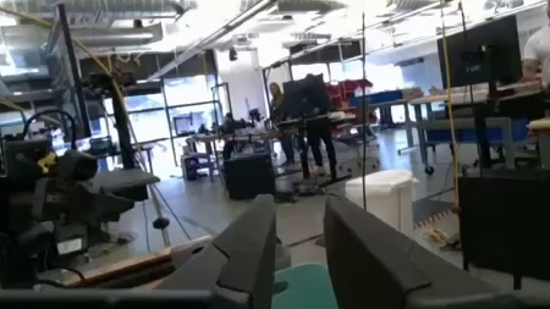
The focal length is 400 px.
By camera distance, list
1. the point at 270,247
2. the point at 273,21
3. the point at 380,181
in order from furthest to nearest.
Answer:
the point at 273,21 > the point at 380,181 > the point at 270,247

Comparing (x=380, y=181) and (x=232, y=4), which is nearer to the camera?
(x=380, y=181)

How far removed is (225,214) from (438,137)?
2.403 m

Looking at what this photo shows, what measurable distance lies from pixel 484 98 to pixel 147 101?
411.8 cm

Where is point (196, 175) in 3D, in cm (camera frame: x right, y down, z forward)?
(-111.0, 28.9, 556.9)

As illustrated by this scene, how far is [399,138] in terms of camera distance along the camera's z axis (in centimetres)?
548.2

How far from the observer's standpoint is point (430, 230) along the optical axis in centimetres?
307.2

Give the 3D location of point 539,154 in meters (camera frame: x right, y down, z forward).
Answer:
(1.598, -0.001, 2.412)

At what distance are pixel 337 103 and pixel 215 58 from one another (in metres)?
1.837

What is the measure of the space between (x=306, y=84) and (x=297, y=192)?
4.162 ft

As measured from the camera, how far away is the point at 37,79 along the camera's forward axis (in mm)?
4822

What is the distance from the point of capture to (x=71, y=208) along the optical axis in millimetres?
573

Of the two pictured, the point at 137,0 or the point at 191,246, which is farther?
the point at 137,0

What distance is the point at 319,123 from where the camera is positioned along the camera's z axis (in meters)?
4.567

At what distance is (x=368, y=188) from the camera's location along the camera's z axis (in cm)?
236.4

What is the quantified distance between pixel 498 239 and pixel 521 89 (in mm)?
1037

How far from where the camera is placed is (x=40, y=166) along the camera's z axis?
56.5 cm

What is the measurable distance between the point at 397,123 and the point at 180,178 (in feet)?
9.942

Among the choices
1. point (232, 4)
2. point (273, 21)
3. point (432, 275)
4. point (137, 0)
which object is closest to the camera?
point (432, 275)

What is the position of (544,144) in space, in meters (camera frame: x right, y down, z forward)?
(1.581, -0.058, 2.341)

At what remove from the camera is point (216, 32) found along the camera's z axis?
198.69 inches

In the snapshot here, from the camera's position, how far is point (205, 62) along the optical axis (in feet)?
17.725

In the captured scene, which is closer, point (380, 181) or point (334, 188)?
point (380, 181)
